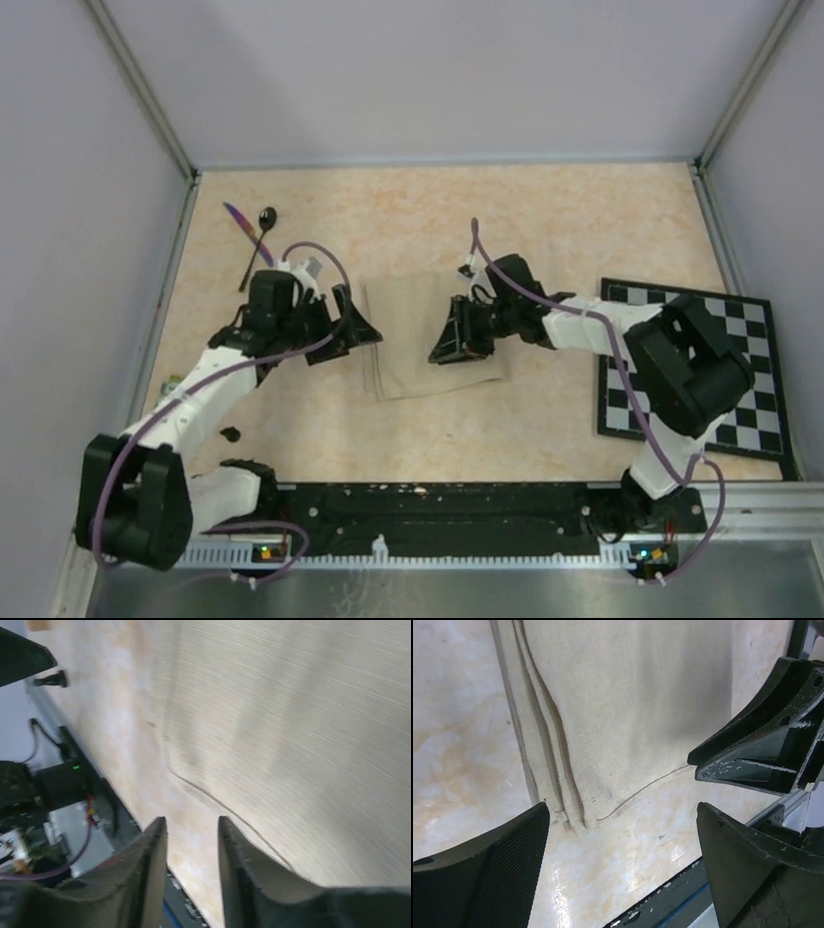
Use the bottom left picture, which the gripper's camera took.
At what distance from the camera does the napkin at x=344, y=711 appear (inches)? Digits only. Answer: 5.2
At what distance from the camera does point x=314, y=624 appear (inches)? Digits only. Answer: 5.2
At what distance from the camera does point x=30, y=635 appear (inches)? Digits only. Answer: 20.3
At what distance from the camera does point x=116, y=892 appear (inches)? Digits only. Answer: 2.5
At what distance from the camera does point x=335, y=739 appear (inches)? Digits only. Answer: 5.5
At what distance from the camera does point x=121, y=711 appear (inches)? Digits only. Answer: 12.5
